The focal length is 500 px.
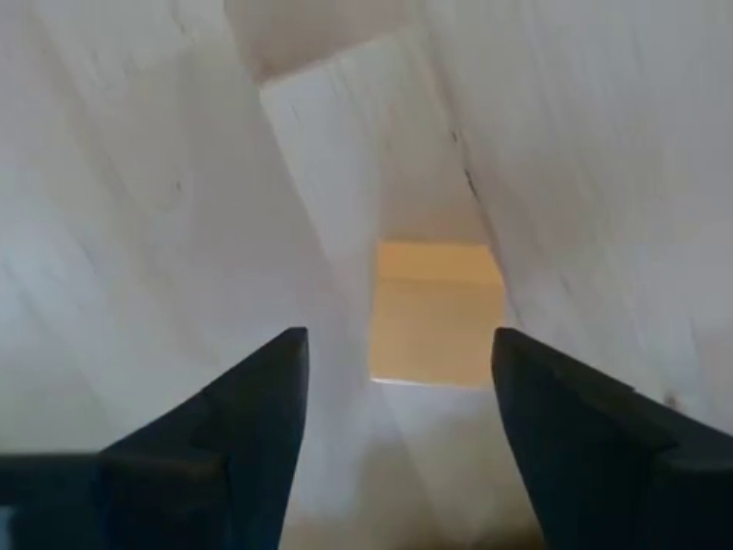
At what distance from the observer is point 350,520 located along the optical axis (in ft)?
0.603

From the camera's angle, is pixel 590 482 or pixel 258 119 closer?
pixel 590 482

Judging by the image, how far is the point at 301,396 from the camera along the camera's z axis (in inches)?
3.71

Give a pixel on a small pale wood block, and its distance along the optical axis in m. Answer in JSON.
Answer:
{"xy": [434, 312], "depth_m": 0.130}

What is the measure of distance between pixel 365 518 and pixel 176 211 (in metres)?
0.128

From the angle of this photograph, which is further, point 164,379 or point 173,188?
point 164,379

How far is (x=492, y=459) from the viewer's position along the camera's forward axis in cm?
17.2

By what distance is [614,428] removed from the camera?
0.214 ft

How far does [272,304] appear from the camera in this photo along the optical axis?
6.15 inches

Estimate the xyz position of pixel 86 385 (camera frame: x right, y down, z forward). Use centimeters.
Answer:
(-9.8, 3.9, 17.0)

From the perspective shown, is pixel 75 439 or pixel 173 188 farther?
pixel 75 439

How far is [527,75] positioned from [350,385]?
0.350 feet

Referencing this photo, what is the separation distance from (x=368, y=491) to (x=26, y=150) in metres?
0.157

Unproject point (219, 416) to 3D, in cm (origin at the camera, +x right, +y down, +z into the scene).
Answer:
(-2.0, 1.9, 6.7)

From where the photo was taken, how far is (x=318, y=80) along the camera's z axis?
134mm

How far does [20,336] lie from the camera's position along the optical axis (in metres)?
0.165

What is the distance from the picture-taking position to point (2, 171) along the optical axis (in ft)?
0.479

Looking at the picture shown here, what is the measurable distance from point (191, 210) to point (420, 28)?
0.082 meters
